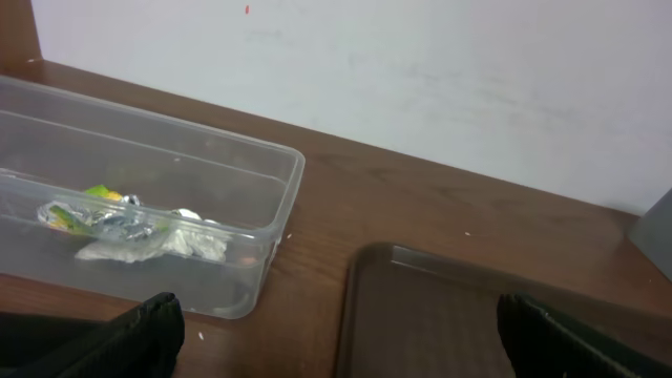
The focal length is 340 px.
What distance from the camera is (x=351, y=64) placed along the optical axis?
547mm

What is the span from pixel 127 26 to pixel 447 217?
1.908ft

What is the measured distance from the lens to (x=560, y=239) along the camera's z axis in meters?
0.497

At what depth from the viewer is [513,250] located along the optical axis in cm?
44.5

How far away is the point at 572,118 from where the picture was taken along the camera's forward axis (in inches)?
22.10

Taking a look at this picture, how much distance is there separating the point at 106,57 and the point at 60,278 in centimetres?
46.2

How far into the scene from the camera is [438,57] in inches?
20.93

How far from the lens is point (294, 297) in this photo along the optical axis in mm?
301

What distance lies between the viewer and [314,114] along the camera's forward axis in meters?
0.593

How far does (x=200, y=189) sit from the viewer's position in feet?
1.150

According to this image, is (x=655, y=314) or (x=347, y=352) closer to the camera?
(x=347, y=352)

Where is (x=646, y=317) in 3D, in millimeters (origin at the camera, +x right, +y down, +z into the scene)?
(349, 145, 382)

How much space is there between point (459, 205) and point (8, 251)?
50.7 centimetres

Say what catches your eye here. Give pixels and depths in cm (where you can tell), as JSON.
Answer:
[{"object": "clear bin", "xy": [267, 210]}, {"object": "serving tray", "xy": [441, 314], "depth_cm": 32.3}]

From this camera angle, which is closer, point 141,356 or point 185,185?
point 141,356

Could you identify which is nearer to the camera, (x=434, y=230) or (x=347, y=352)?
(x=347, y=352)

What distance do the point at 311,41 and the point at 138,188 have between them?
1.106 feet

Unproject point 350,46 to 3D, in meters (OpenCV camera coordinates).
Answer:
(0.019, -0.225, 0.534)
